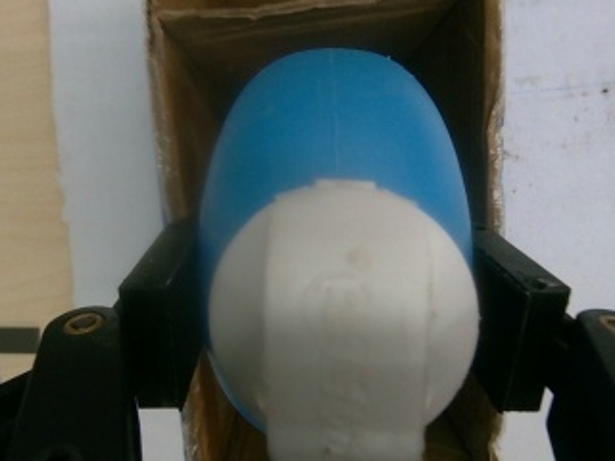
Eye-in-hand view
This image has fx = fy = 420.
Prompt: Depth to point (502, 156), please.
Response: Depth: 0.283 m.

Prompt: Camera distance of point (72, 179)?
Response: Around 0.294 m.

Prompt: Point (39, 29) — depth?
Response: Point (39, 29) sits about 0.292 m away.

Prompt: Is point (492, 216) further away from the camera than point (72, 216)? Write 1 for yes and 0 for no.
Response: 0

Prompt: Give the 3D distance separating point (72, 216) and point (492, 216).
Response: That's roughly 0.291 m.

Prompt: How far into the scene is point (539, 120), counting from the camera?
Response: Roughly 0.281 m.

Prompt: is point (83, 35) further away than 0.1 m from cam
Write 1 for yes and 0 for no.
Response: 1

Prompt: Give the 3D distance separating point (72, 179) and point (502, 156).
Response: Looks like 0.301 m.

